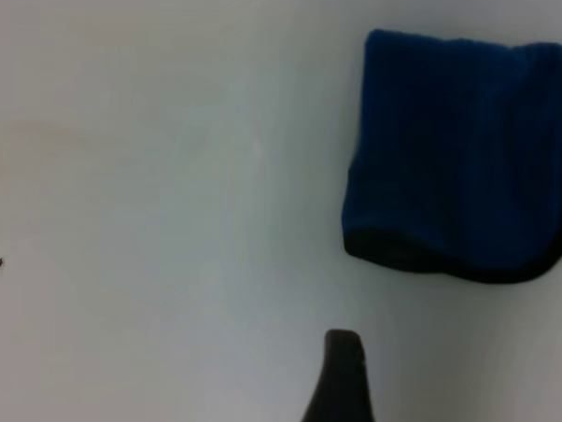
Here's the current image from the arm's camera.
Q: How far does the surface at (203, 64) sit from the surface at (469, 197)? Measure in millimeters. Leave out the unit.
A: 143
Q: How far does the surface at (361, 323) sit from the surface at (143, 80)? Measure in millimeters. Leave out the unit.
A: 163
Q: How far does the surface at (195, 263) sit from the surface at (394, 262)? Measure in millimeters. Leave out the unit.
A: 99
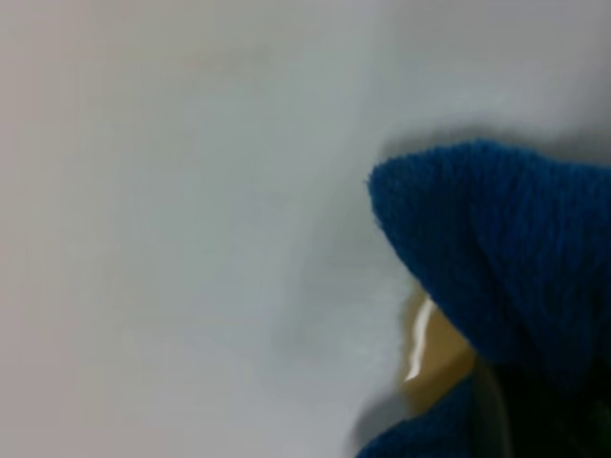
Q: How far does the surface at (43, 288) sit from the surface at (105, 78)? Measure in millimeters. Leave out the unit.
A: 63
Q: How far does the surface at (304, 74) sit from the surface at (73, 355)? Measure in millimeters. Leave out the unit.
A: 106
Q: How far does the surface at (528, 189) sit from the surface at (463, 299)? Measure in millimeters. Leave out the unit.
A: 27
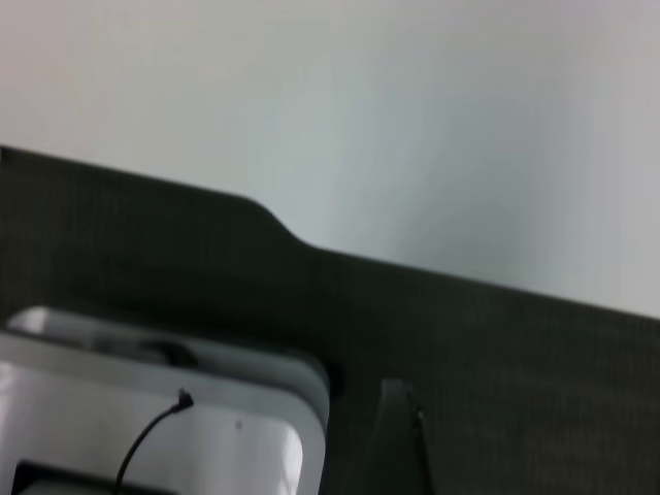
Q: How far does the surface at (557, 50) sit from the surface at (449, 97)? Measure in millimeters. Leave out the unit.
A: 83
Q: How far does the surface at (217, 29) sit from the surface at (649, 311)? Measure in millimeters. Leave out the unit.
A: 379
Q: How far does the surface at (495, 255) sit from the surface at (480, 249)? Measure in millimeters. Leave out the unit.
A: 12
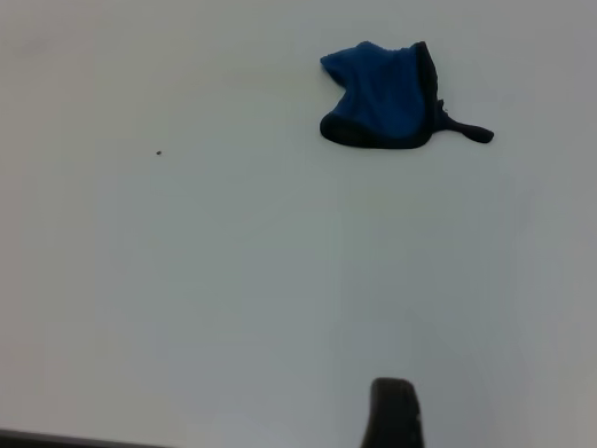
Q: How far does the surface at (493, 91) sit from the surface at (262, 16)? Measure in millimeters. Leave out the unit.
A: 233
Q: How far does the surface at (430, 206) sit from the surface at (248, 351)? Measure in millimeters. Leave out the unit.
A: 191
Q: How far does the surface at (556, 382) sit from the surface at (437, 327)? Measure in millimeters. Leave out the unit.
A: 90
